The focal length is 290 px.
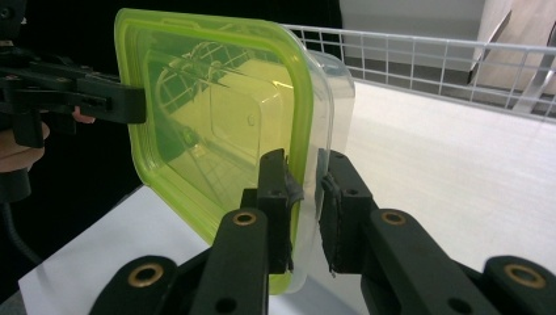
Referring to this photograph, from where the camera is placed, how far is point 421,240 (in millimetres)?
61

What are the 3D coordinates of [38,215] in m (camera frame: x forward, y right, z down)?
(1.006, -0.849, 0.209)

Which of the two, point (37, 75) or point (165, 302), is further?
point (37, 75)

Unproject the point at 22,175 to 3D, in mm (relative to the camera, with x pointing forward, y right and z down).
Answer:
(260, -234, 17)

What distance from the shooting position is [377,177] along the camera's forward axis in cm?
44.1

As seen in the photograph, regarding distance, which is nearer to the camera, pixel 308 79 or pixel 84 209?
pixel 308 79

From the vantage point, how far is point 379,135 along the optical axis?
1.672 ft

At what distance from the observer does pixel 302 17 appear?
140.6cm

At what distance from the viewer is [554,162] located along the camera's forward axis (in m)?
0.399

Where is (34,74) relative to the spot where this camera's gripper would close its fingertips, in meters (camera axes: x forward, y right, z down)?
(0.073, -0.168, -0.061)

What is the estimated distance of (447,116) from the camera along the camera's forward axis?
0.506 m

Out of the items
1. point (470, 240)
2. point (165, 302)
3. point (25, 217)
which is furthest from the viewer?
point (25, 217)

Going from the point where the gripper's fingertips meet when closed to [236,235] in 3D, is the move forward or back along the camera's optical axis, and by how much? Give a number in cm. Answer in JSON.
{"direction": "back", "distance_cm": 4.8}

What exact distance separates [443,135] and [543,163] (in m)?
0.131

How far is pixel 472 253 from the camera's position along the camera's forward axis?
330 mm

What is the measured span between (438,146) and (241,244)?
484 mm

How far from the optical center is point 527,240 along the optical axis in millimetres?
330

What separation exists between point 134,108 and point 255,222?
147 mm

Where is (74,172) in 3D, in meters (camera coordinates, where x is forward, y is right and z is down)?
(1.022, -0.735, 0.056)

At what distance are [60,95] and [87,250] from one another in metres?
0.439

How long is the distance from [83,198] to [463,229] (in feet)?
3.990

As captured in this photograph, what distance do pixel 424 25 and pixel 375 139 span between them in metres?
1.366

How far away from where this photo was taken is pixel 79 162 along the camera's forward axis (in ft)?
3.330

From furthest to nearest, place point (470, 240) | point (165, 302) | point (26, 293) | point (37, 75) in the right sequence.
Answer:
point (26, 293) > point (470, 240) > point (37, 75) > point (165, 302)

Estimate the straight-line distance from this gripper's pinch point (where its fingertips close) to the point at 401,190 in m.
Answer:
0.349

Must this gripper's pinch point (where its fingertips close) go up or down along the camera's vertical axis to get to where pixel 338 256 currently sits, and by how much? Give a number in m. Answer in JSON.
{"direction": "down", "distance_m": 0.020}
